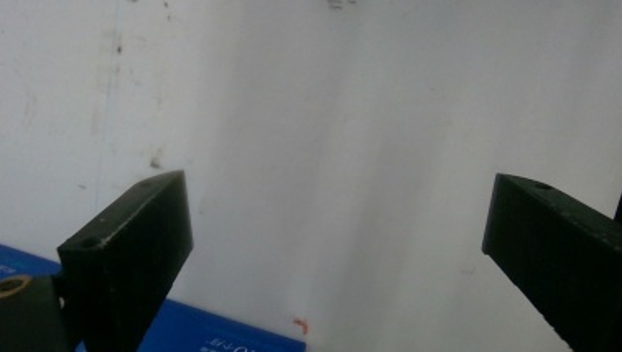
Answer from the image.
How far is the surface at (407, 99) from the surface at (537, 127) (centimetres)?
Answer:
~6.6cm.
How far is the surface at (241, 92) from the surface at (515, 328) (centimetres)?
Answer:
~19.9cm.
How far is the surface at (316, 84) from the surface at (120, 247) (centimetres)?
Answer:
~15.0cm.
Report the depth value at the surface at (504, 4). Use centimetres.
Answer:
~18.0cm.
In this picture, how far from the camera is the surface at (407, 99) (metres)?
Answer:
~0.191m.
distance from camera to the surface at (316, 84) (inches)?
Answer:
~7.8in.
